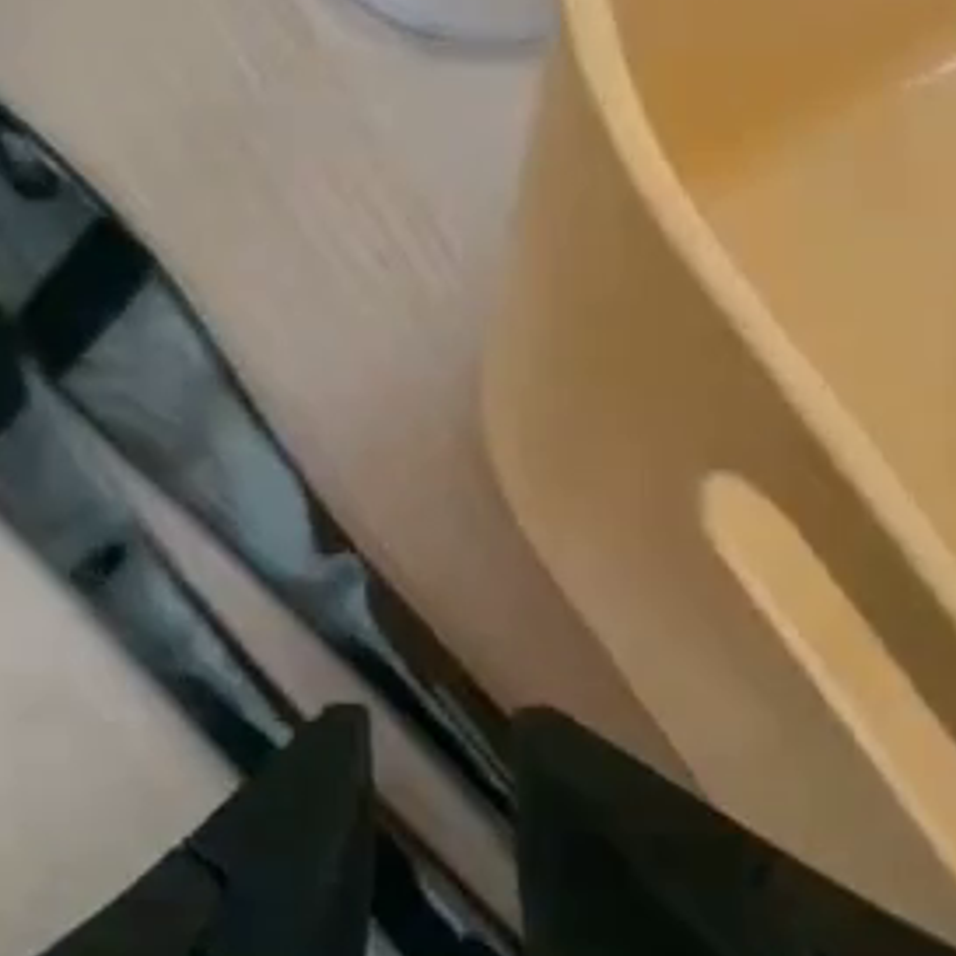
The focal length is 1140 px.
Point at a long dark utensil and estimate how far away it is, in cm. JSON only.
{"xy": [127, 355], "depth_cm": 14.9}
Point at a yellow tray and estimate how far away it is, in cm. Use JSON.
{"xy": [936, 442], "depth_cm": 15.8}
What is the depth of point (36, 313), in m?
0.149
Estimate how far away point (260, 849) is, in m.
0.074
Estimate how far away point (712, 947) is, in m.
0.064
